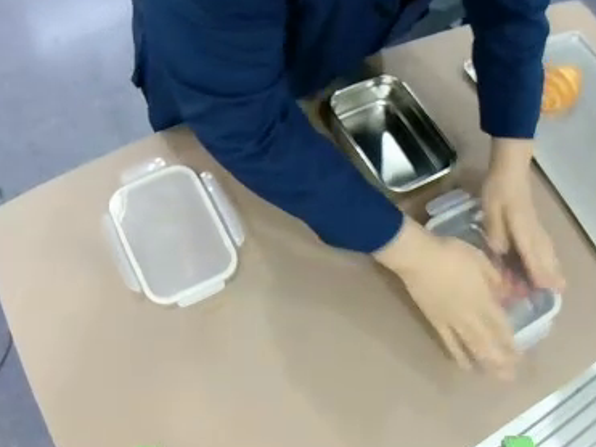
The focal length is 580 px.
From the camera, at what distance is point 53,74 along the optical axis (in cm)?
203.0

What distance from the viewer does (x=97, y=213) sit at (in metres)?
0.780

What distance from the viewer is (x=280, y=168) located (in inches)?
23.77

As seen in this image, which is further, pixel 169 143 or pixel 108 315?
pixel 169 143

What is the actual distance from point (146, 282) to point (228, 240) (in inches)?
4.76

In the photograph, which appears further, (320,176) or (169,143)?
(169,143)

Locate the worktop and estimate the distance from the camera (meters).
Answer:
(253, 401), 0.682 meters

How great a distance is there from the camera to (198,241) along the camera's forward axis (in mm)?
765

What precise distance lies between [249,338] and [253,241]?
133mm

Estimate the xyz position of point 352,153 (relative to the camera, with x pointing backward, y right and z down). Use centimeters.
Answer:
(-81.6, 7.6, -9.9)

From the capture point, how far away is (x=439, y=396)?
698 mm

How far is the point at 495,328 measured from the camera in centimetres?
64.0

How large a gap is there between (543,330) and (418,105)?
1.204ft

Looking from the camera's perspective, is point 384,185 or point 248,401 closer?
point 248,401

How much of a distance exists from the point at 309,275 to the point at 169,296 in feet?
0.601

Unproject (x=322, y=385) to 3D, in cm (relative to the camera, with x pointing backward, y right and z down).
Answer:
(-69.7, 2.9, 19.8)

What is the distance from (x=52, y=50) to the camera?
208.5cm

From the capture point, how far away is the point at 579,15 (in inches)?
41.70
